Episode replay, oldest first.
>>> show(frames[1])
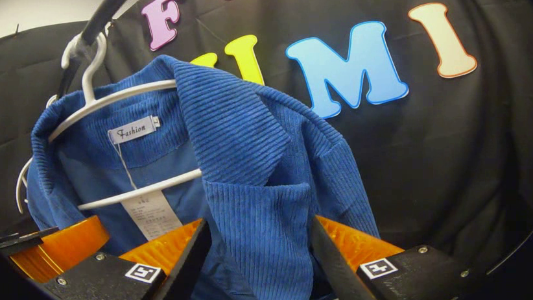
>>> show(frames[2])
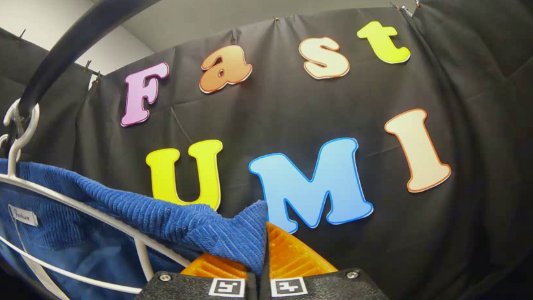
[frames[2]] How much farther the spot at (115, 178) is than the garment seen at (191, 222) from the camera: 600 mm.
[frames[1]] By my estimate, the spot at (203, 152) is 125 mm from the camera.
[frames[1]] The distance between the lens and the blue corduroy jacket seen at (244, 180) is 128 mm.
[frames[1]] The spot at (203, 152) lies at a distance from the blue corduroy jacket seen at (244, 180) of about 32 mm.
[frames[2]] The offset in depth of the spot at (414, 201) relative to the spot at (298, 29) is -257 mm.
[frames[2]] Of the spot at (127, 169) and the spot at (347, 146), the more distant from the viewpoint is the spot at (127, 169).
